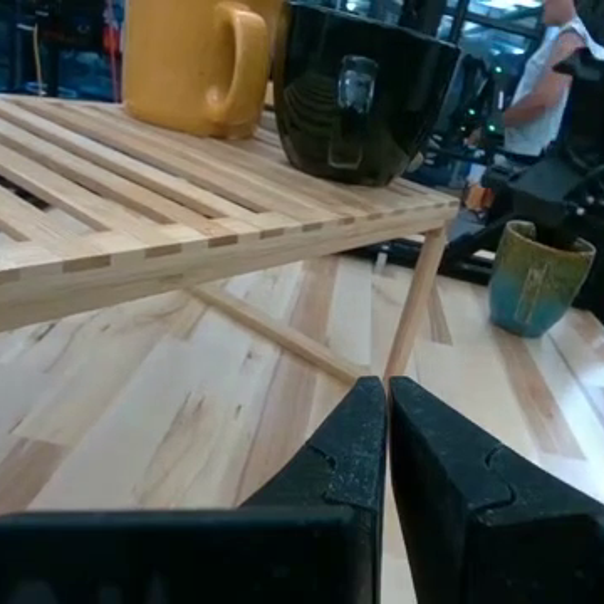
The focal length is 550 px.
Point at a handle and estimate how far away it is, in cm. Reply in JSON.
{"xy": [358, 74], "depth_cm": 29.0}
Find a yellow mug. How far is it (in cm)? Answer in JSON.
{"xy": [198, 41], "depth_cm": 34.0}
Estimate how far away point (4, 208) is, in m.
0.177
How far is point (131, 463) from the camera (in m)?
0.323
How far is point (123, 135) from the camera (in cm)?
31.4
